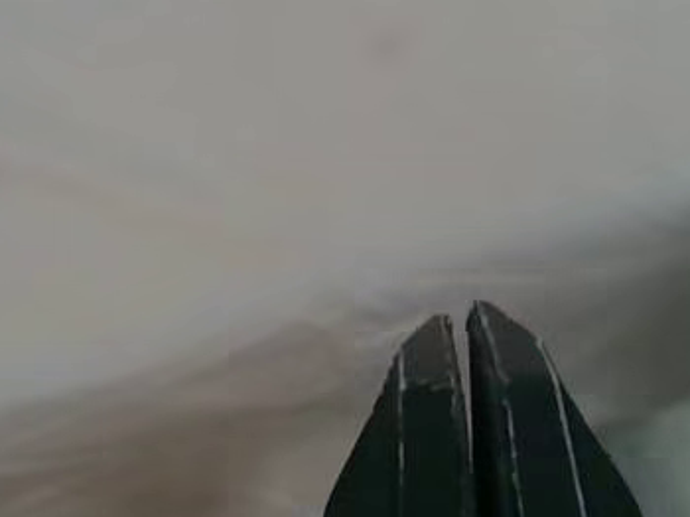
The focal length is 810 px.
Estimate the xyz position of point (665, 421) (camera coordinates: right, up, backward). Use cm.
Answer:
(31.7, -16.1, -78.8)

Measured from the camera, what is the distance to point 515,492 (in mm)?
74

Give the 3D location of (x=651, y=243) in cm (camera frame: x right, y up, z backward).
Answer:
(14.3, 0.7, -36.9)

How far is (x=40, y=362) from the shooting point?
331mm

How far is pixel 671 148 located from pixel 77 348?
27.5cm

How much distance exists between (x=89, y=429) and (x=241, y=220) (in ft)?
0.364

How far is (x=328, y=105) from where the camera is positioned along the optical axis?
373mm

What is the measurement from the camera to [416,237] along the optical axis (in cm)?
35.2

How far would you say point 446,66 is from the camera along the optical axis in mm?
382

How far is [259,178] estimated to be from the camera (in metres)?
0.358

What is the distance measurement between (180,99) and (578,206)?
0.189 metres

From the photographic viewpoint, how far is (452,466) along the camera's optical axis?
0.078 metres

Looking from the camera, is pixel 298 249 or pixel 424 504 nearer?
pixel 424 504

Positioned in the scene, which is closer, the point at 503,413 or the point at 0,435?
the point at 503,413

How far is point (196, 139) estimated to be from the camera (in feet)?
1.198

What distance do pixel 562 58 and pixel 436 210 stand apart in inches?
4.01

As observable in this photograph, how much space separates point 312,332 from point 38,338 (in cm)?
11.3

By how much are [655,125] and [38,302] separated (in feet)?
0.933

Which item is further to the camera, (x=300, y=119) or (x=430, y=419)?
(x=300, y=119)

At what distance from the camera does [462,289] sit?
357mm

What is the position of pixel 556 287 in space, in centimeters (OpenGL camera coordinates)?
(9.9, -1.3, -37.2)
